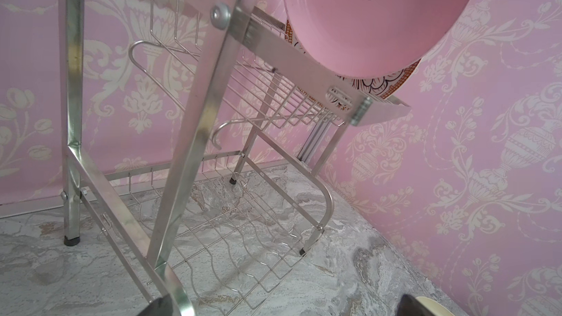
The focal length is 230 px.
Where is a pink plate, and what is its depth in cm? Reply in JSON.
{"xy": [368, 20], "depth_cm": 27.8}
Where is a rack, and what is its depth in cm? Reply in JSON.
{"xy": [237, 247], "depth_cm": 43.2}
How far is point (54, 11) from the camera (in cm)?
24.7
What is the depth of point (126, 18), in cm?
29.1
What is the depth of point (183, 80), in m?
0.392
